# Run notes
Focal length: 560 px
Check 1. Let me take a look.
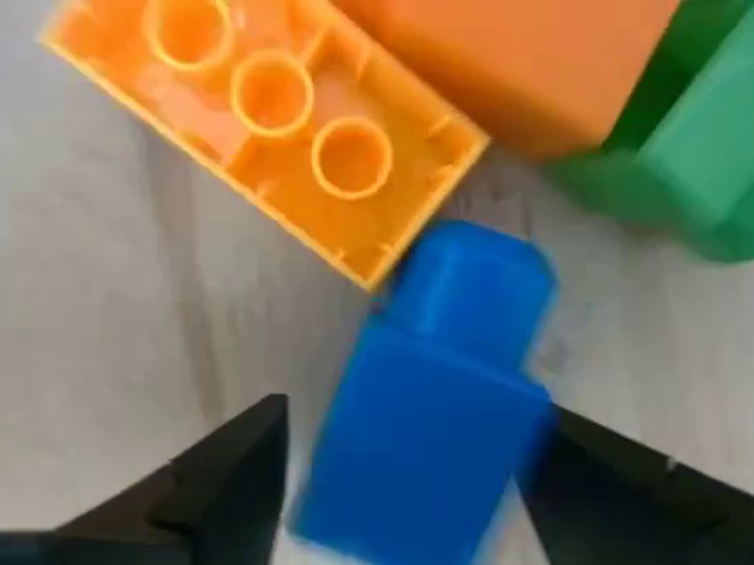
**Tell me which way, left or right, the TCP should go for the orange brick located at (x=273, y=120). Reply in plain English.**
For alignment with the orange brick located at (x=273, y=120), the direction of travel is left.

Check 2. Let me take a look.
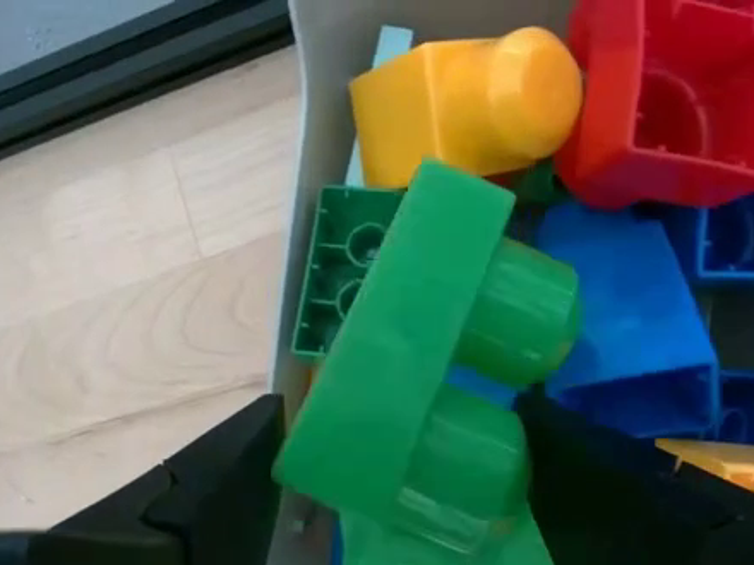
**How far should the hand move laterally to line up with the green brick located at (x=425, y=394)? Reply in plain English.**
The side offset from the fingertips to the green brick located at (x=425, y=394) works out to 0.2 centimeters to the right.

